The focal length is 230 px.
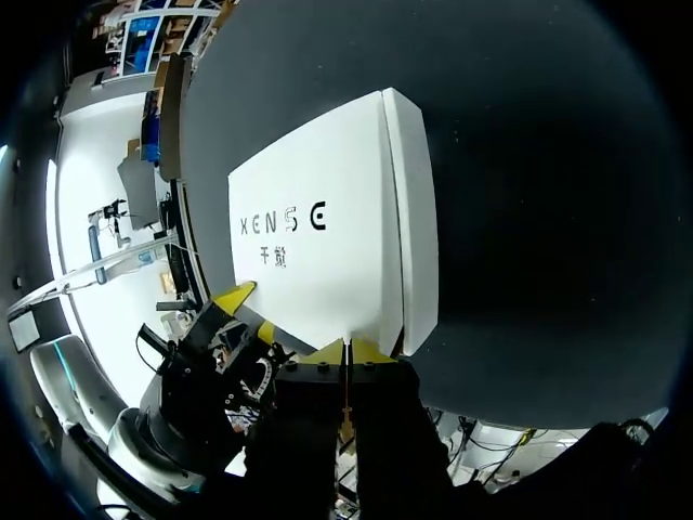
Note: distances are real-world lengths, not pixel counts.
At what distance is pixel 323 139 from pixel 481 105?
8.8 cm

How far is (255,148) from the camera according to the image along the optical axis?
22.9cm

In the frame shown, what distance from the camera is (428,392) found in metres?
0.160

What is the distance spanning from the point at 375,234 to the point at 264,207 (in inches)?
3.62

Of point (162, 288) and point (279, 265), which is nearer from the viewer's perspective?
point (279, 265)

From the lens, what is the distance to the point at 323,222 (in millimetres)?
108

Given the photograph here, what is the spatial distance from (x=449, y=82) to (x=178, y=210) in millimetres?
1391

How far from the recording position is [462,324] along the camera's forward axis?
0.129m

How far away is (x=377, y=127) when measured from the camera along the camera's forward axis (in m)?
0.088

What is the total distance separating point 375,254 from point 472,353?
0.103 metres

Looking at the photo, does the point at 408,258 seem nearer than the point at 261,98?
Yes

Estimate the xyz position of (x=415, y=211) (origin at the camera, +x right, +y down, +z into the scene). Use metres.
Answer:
(0.030, -0.022, 0.100)

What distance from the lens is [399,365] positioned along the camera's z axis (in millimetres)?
78

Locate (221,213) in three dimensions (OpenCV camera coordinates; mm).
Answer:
(-223, -81, 348)

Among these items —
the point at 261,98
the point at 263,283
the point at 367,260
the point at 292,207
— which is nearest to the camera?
the point at 367,260

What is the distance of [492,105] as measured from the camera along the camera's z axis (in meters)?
0.082

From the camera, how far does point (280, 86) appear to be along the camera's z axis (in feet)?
0.576

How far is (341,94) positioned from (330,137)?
76mm

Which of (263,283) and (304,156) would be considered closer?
(304,156)

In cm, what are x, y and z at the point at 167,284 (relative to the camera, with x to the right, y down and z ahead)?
(-248.8, 32.5, 238.2)

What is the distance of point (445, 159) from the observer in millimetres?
110

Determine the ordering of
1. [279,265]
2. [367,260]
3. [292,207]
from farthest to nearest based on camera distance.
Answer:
[279,265], [292,207], [367,260]

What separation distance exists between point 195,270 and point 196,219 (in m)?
0.777
